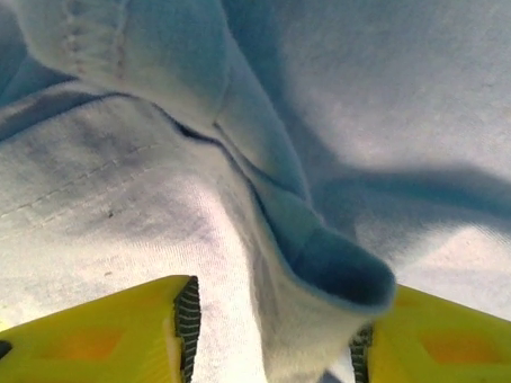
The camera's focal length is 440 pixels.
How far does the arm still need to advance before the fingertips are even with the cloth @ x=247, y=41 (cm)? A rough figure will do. ~3 centimeters
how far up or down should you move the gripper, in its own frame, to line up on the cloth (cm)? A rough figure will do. 5 centimeters up
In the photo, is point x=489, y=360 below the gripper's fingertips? yes
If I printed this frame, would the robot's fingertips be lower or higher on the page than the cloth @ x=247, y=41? lower
